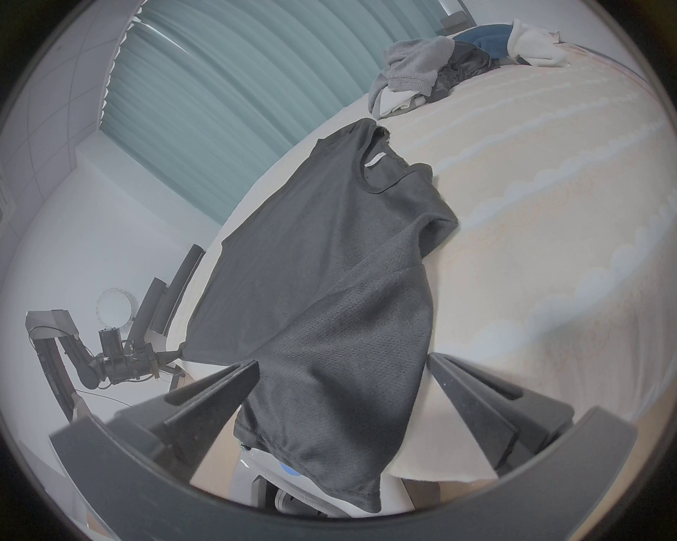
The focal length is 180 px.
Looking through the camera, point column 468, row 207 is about 11 centimetres away.
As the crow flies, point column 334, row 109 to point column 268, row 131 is 63 centimetres.
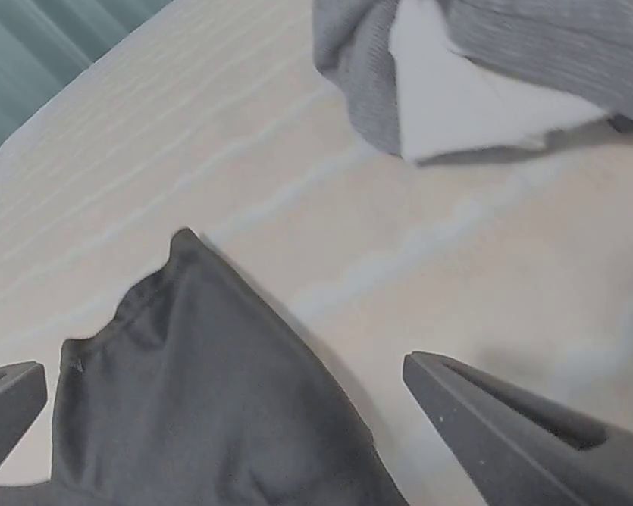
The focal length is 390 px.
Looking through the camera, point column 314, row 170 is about 23 centimetres away.
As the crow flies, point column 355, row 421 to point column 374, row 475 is 2 centimetres.
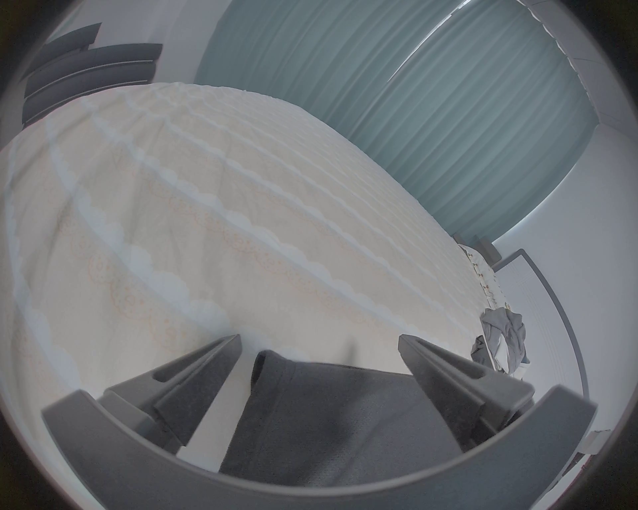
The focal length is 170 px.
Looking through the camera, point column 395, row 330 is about 17 centimetres away.
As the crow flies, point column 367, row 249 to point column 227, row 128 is 30 centimetres.
